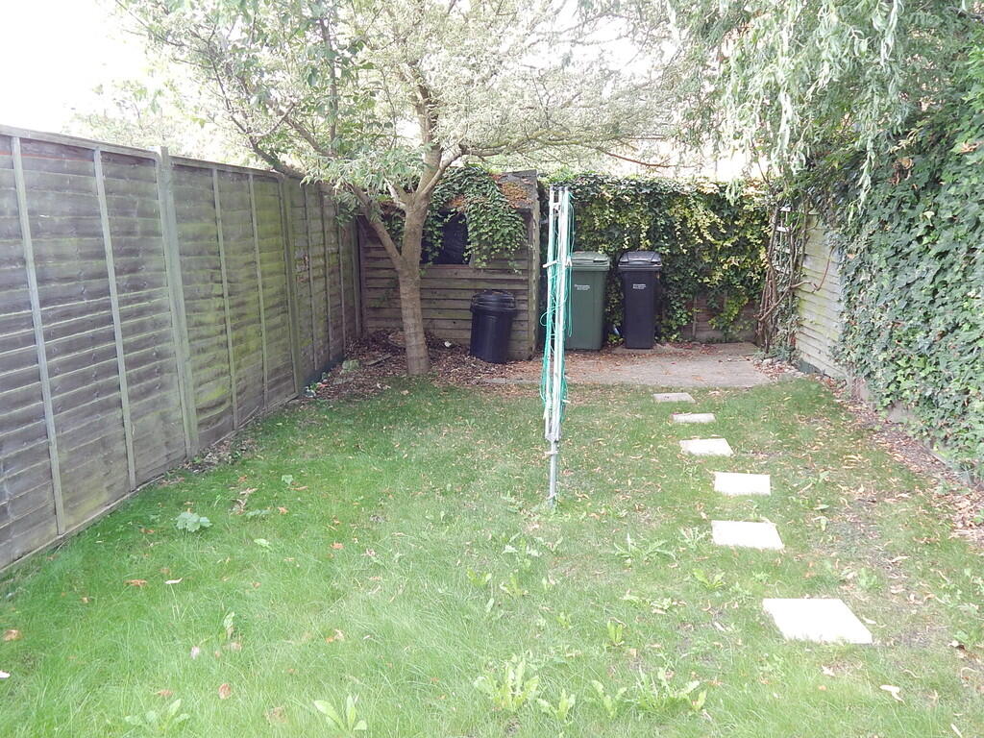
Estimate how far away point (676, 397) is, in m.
6.586
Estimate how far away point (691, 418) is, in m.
5.895
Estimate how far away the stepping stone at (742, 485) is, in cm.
445.9
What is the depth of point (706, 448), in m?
5.143
